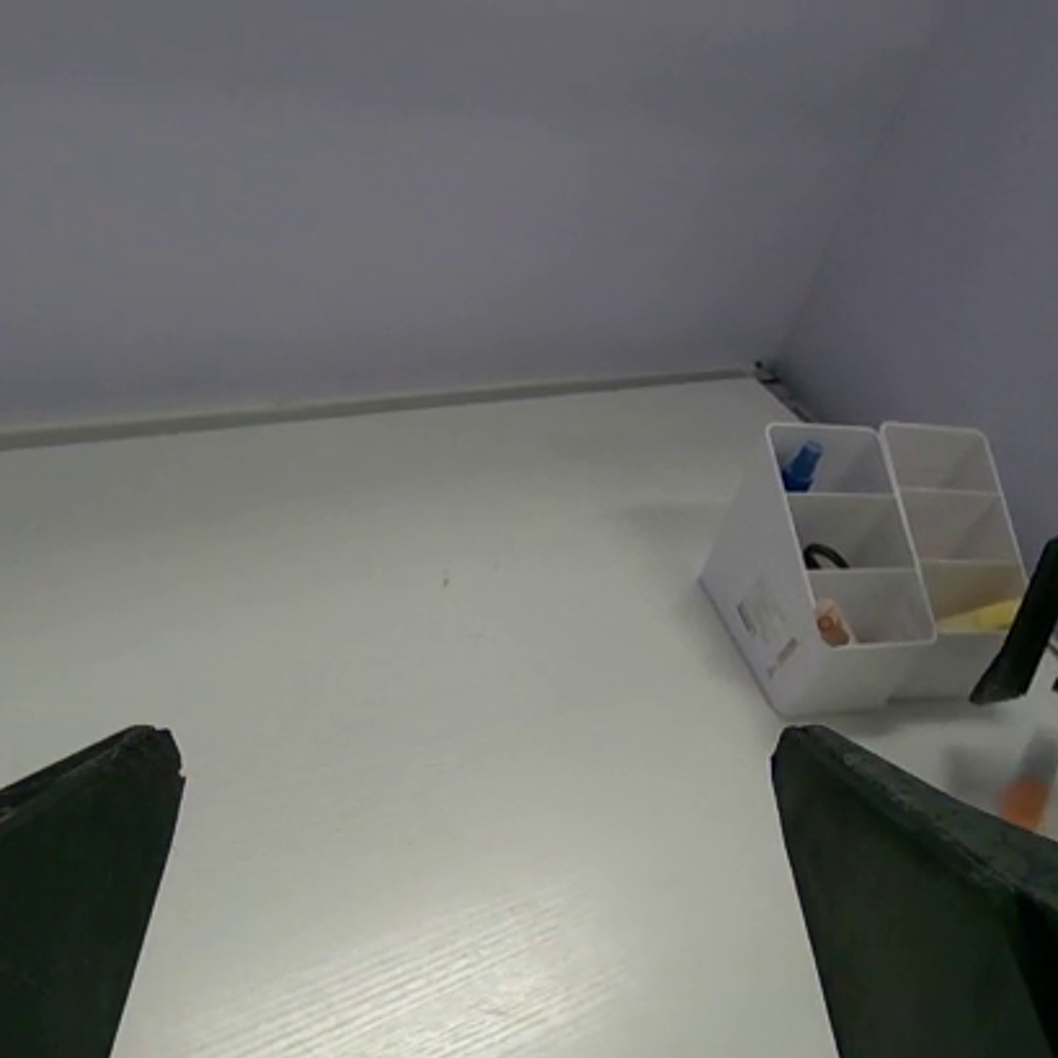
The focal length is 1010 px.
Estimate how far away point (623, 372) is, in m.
0.98
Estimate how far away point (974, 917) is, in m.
0.09
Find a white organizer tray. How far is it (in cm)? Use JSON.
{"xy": [904, 501], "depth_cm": 70.4}
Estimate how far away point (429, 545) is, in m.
0.70
